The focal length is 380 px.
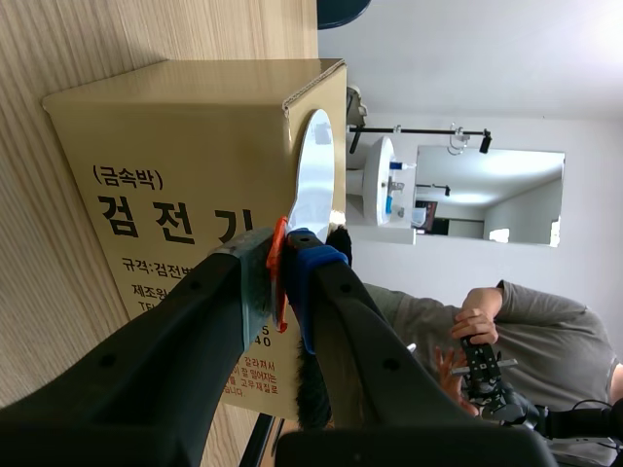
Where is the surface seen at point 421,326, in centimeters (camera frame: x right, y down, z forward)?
(28.1, 25.8, 102.6)

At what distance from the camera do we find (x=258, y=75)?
0.169m

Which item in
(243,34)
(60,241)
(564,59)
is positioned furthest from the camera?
(564,59)

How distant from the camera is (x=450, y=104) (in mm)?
2315

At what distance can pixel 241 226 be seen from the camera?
148mm

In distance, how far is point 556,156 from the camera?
93.18 inches

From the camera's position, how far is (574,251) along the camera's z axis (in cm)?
233.3

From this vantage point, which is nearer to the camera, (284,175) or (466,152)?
(284,175)

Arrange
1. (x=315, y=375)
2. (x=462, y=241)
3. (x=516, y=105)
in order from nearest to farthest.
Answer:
(x=315, y=375), (x=516, y=105), (x=462, y=241)

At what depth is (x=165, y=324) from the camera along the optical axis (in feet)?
0.240

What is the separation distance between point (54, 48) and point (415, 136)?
260.0 centimetres

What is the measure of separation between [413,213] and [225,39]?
2.341m

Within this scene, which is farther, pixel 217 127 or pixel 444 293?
pixel 444 293

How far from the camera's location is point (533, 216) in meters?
2.454

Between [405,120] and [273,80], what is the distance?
2.578 m

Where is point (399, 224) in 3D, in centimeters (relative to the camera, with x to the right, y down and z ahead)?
(54.0, -4.5, 249.4)

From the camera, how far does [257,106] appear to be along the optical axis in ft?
0.403

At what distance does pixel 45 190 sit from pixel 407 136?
2.609 meters

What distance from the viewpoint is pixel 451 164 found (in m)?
2.574

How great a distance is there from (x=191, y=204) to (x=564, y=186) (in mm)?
2726

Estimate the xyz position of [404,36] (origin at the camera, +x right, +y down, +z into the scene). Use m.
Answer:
(0.388, -0.867, 1.677)

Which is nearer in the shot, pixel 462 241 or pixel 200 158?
pixel 200 158

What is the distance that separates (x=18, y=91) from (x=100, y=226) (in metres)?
0.060
